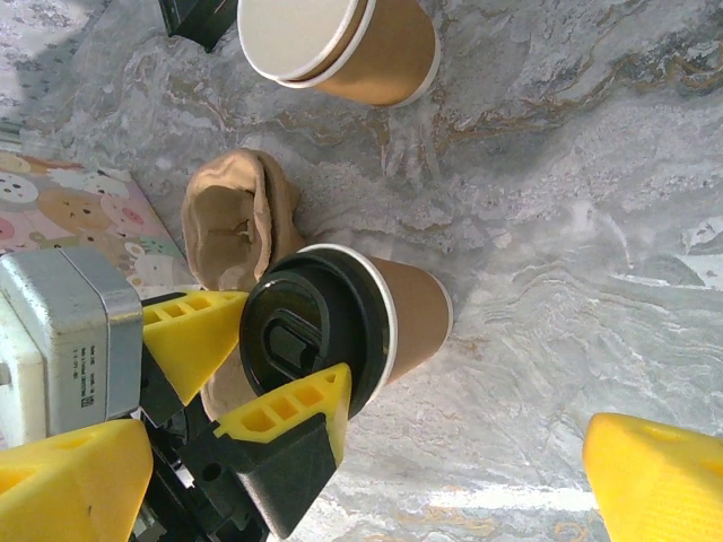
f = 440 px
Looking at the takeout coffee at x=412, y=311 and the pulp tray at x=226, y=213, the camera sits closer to the takeout coffee.
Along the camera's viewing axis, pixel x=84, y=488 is 74 millimetres out.
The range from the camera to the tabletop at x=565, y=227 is 243 millimetres.
